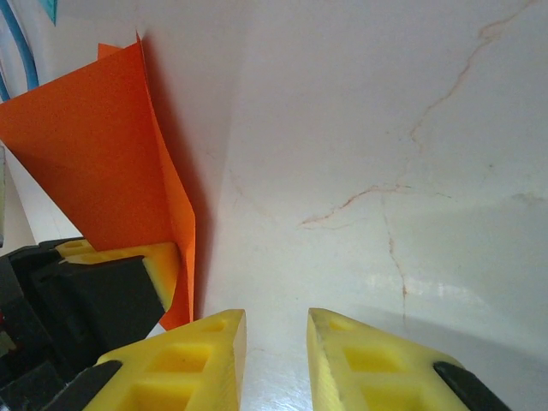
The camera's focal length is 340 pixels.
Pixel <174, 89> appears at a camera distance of 17.0 cm.
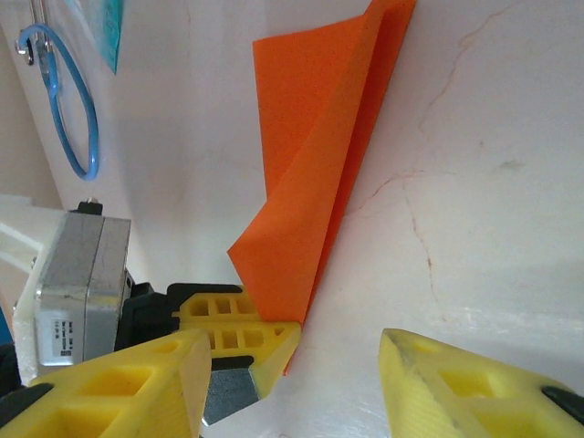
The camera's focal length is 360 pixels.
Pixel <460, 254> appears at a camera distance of 12.7 cm.
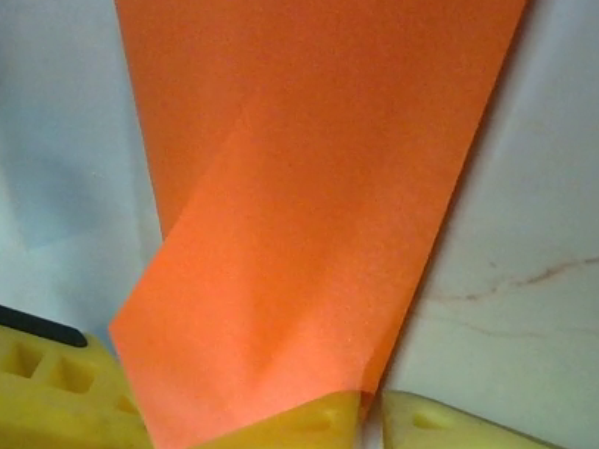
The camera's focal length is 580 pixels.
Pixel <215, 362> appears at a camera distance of 11.7 cm.
